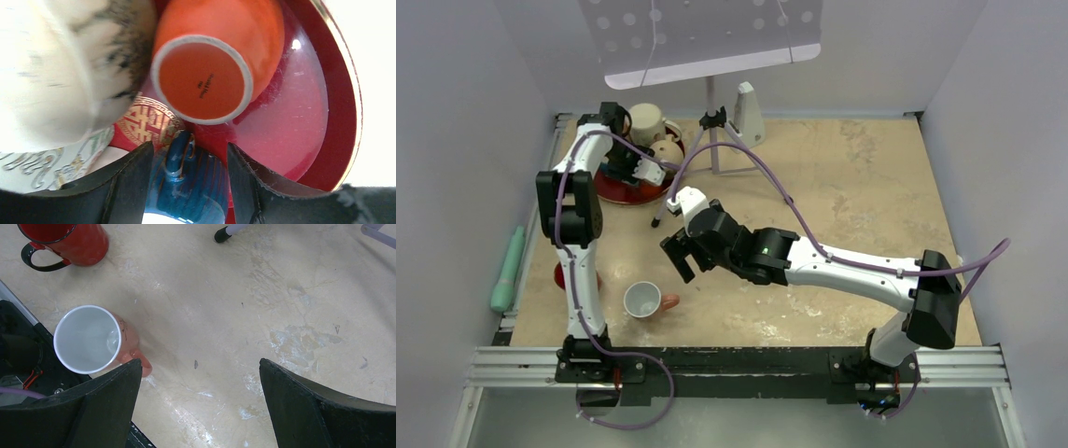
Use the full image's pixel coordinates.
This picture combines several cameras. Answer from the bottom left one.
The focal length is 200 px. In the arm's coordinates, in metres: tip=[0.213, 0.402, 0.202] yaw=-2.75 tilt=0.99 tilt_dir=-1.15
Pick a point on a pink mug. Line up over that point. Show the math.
Pink mug: pixel (89, 340)
Going straight down, the gripper lands at: (204, 374)
Error right in the picture ≈ -0.164 m
Error up in the picture ≈ 0.047 m
Picture right, in the arm's axes = (cos(yaw), sin(yaw)) = (cos(-2.75), sin(-2.75)) = (-0.924, -0.382)
Picture up, in the arm's axes = (-sin(yaw), cos(yaw)) = (0.382, -0.924)
Move = error right × picture right + error up × picture up = -0.164 × (-0.924, -0.382) + 0.047 × (0.382, -0.924) = (0.169, 0.019) m
Target = tip + move = (0.213, 0.402) + (0.169, 0.019) = (0.382, 0.421) m
Length of the move = √(0.169² + 0.019²) = 0.170 m
Lined up before the move (within 0.02 m)? 0.170 ≥ 0.02, so no
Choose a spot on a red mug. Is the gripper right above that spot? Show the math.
Red mug: pixel (70, 240)
Going straight down, the gripper lands at: (204, 374)
Error right in the picture ≈ -0.179 m
Error up in the picture ≈ 0.178 m
Picture right, in the arm's axes = (cos(yaw), sin(yaw)) = (cos(-2.75), sin(-2.75)) = (-0.924, -0.382)
Picture up, in the arm's axes = (-sin(yaw), cos(yaw)) = (0.382, -0.924)
Move = error right × picture right + error up × picture up = -0.179 × (-0.924, -0.382) + 0.178 × (0.382, -0.924) = (0.233, -0.096) m
Target = tip + move = (0.213, 0.402) + (0.233, -0.096) = (0.446, 0.306) m
Length of the move = √(0.233² + (-0.096)²) = 0.252 m
Lined up (within 0.02 m)? 0.252 ≥ 0.02, so no
